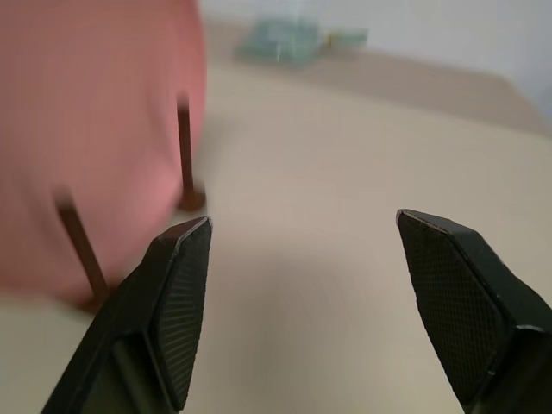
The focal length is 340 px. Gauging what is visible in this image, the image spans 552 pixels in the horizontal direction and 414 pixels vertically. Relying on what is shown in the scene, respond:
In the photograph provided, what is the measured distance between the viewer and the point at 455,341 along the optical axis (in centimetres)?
7.0

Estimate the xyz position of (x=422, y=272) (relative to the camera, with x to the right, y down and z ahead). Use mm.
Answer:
(39, 17, 86)

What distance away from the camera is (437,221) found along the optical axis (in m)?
0.084

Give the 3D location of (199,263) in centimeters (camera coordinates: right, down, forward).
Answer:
(-1.8, 1.4, 8.4)

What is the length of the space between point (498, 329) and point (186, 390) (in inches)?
2.44

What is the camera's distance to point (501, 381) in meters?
0.060

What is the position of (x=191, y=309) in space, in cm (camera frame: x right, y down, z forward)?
(-1.8, 2.3, 7.5)

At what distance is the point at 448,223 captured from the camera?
8.1 cm

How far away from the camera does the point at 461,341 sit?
68 millimetres

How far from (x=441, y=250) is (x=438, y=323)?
0.055 ft

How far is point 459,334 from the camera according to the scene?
69mm

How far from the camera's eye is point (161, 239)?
7.8 cm

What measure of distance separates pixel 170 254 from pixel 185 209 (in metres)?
0.190

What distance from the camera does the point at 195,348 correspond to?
0.078 metres

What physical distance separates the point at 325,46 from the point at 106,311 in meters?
0.559

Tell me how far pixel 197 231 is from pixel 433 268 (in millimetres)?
58

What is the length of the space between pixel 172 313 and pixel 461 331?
0.058m

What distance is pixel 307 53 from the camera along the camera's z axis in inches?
20.62
